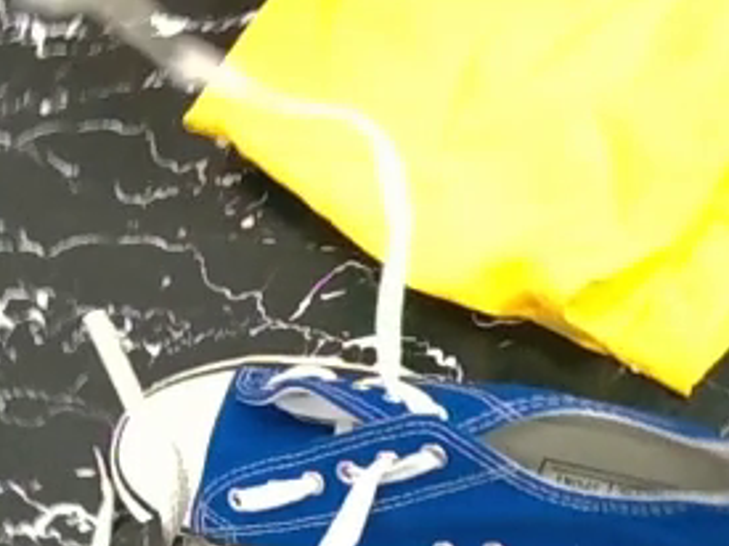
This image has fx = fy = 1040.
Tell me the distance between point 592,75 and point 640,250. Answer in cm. Roughly 8.2 cm in a straight line.
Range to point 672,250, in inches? Its depth is about 15.9 in.
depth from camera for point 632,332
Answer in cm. I'd say 40.5 cm.
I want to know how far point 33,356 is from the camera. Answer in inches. Roughly 20.0 in.
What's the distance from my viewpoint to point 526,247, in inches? It's 16.0 in away.
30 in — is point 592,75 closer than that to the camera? yes
